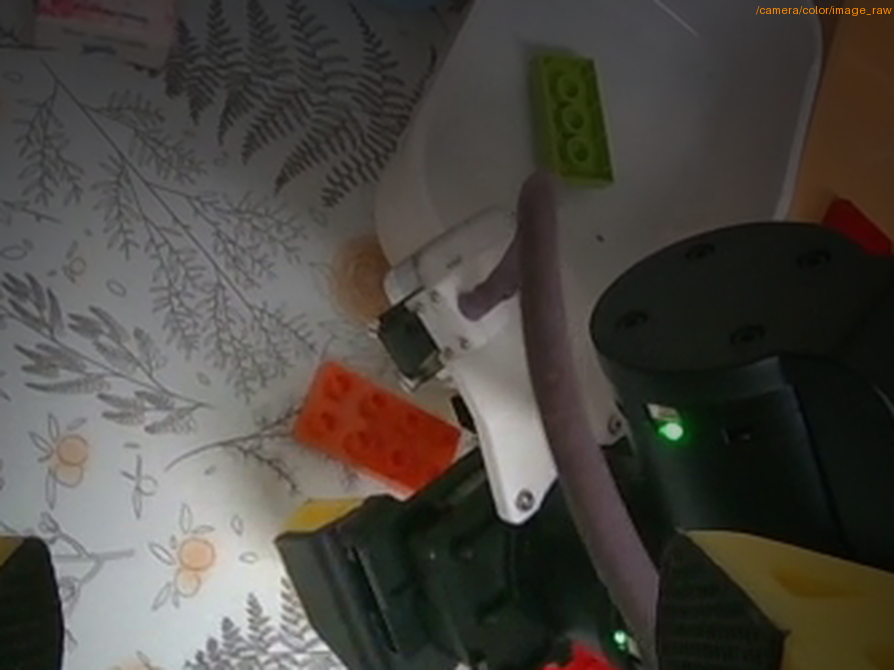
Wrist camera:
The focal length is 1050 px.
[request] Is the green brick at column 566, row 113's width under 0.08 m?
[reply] yes
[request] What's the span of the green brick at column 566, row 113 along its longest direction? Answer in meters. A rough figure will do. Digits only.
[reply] 0.07
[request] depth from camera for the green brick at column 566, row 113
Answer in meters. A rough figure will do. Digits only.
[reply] 0.48
